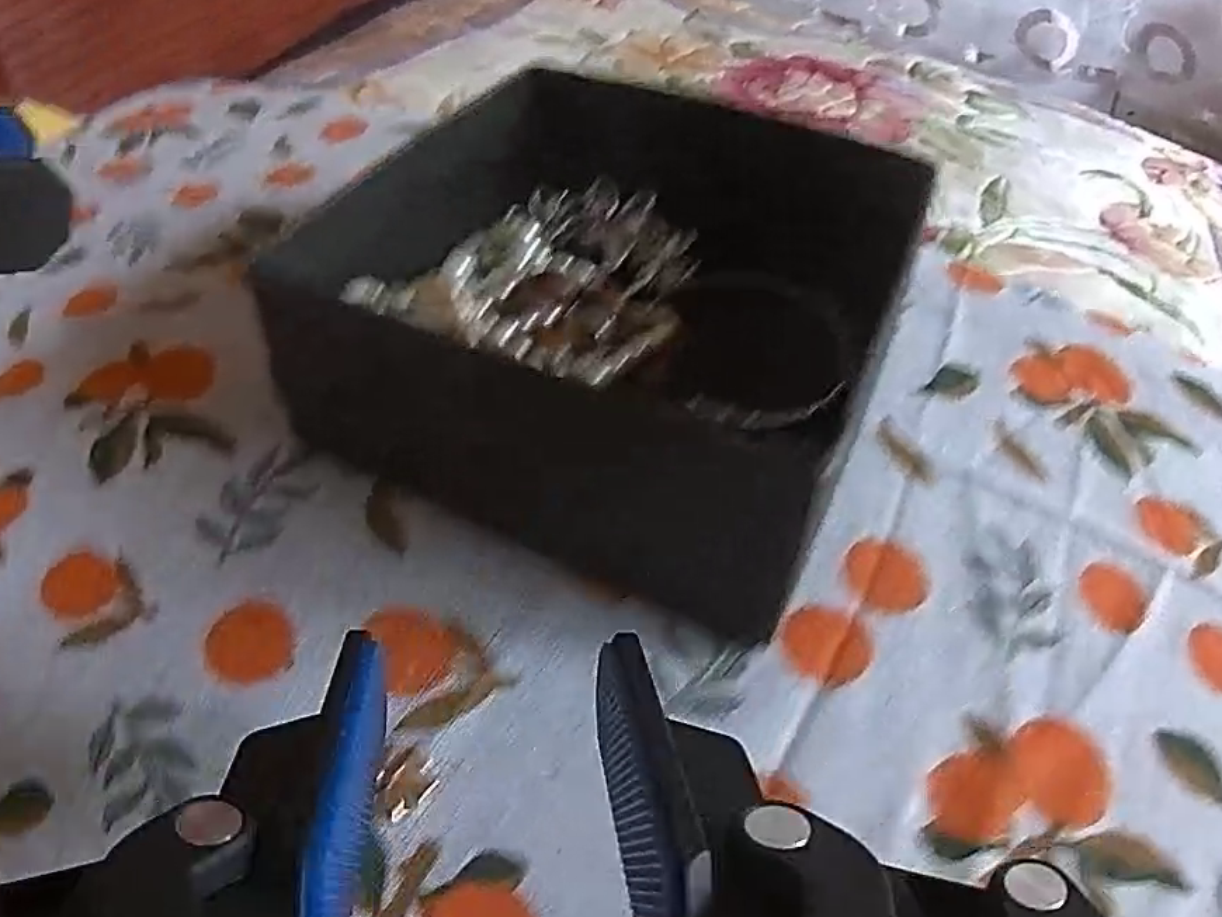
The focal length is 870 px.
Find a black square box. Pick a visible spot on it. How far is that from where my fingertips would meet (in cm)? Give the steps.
Where the fingertips would meet: at (498, 685), depth: about 12.9 cm
Black square box: at (537, 457), depth: about 16.4 cm
Ahead = object depth - fingertip depth = 16.4 - 12.9 = 3.5 cm
Right of the fingertips: about 0.8 cm
Down from the fingertips: about -3.5 cm
Straight-line distance = sqrt(ahead^2 + right^2 + down^2) = sqrt(3.5^2 + 0.8^2 + (-3.5)^2) = 5.0 cm
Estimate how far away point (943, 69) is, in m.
1.041
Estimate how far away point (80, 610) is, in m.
0.184
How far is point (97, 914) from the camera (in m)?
0.066
